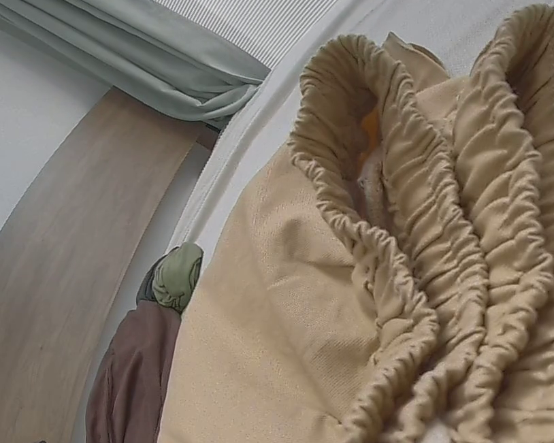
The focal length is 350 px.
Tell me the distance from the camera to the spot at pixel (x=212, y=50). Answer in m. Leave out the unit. 1.3
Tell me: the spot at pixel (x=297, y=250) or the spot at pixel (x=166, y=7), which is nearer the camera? spot at pixel (x=297, y=250)
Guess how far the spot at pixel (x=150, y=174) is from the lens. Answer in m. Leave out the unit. 1.3
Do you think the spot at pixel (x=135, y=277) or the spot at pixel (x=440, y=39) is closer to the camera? spot at pixel (x=440, y=39)
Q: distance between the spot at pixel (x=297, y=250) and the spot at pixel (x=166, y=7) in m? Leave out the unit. 1.4
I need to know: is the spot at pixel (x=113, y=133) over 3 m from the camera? no
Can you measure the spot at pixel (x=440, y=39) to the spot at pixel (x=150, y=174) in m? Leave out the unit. 1.2
